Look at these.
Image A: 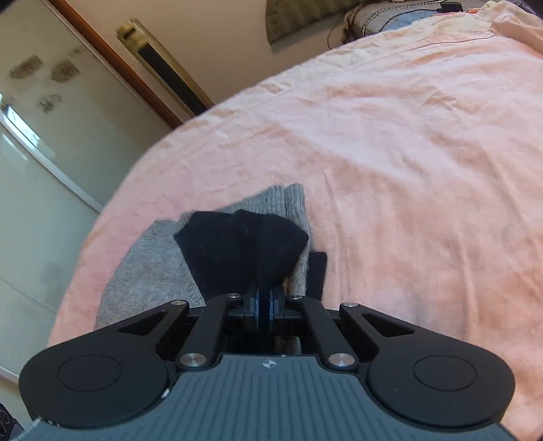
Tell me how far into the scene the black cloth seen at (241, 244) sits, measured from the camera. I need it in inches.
Approx. 6.7 in

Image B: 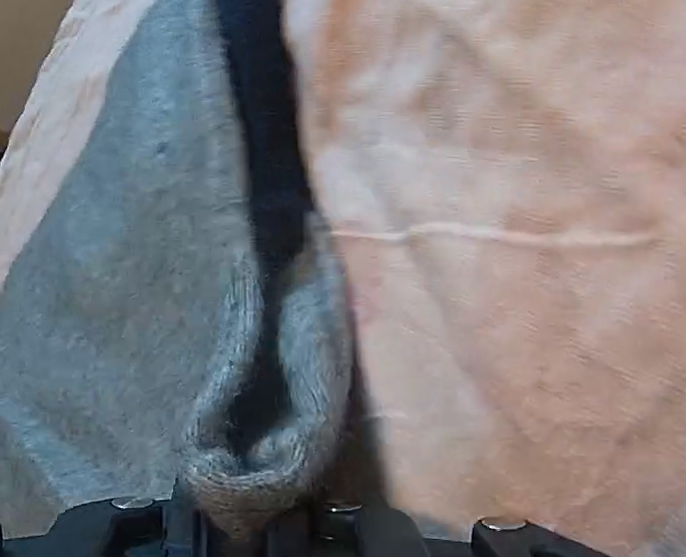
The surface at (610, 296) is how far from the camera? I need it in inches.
Approx. 4.2 in

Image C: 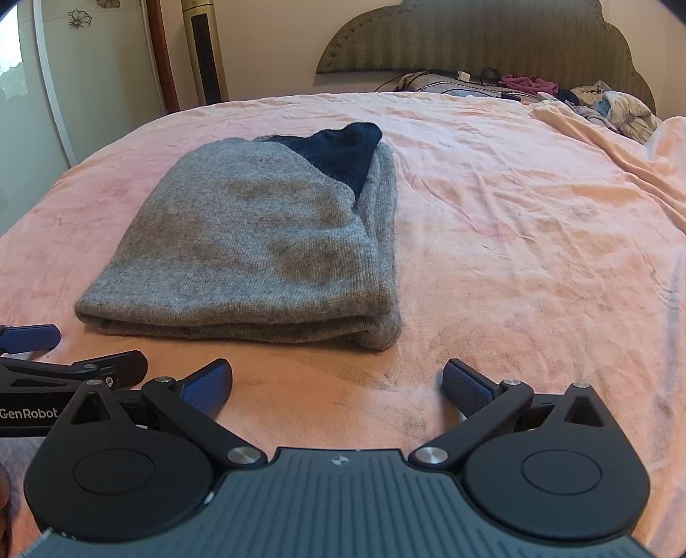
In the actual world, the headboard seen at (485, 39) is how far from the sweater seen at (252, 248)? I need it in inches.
Approx. 61.7 in

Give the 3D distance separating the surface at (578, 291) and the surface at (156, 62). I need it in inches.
Approx. 71.0 in

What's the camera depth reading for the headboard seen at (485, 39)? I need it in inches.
Approx. 40.1 in

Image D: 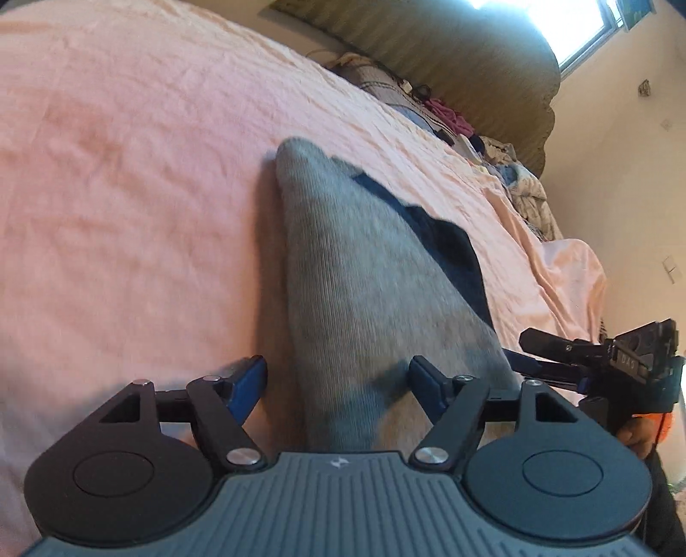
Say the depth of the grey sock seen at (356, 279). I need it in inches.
Approx. 6.7 in

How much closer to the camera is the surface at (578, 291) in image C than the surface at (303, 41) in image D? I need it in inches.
34.9 in

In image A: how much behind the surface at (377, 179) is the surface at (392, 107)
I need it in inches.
Approx. 1.5 in

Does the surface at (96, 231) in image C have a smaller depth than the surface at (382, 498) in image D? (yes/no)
No

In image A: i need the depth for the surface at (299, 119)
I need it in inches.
Approx. 11.5 in

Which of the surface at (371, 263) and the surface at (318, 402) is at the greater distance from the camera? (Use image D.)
The surface at (371, 263)

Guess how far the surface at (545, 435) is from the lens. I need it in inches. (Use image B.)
Approx. 4.4 in

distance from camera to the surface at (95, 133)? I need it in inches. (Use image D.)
Approx. 6.1 in

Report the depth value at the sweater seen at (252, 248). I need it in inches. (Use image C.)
Approx. 7.3 in

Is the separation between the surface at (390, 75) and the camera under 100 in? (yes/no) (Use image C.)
Yes

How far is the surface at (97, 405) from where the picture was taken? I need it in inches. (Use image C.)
Approx. 2.5 in

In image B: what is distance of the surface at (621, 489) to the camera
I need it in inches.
Approx. 3.8 in

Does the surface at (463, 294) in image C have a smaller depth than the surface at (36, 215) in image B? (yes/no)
Yes

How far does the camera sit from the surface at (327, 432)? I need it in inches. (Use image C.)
Approx. 5.0 in

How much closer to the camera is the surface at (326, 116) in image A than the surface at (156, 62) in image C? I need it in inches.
32.8 in

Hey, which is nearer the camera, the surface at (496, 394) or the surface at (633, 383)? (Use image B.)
The surface at (633, 383)

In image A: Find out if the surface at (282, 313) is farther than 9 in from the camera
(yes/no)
No

